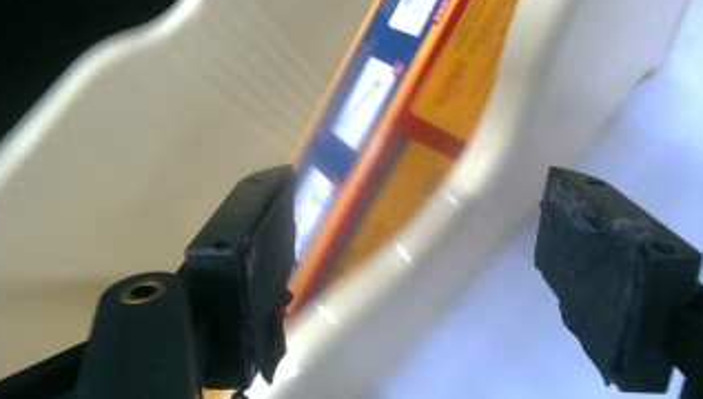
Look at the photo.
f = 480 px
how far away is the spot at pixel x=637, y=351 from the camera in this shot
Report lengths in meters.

0.073

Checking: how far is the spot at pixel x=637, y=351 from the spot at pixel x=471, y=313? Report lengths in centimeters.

19.6

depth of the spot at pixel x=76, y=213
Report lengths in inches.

10.3

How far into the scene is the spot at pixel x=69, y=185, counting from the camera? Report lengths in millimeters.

255

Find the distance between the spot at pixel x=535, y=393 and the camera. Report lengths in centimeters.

24.0

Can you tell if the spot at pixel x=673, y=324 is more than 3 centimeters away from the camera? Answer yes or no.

Yes.

